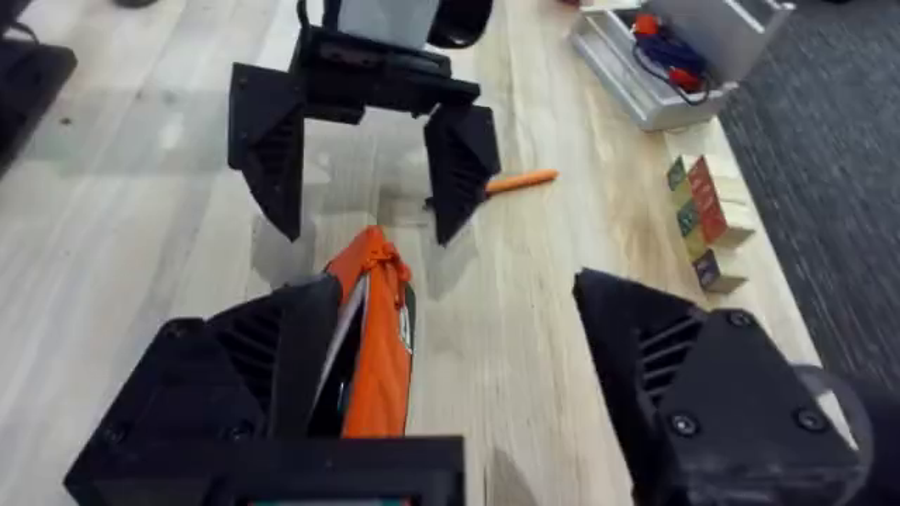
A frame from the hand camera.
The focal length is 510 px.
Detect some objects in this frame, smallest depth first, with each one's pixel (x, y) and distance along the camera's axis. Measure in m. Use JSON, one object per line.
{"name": "orange fabric pouch", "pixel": [377, 405], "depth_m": 0.260}
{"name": "wooden letter block", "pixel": [716, 270], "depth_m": 0.462}
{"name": "orange marker", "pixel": [497, 186], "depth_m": 0.487}
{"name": "wooden letter block", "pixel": [695, 245], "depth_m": 0.491}
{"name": "wooden letter block", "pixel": [688, 217], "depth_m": 0.507}
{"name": "wooden letter block", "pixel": [681, 194], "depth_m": 0.524}
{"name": "dark blue cable", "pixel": [663, 48], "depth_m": 0.609}

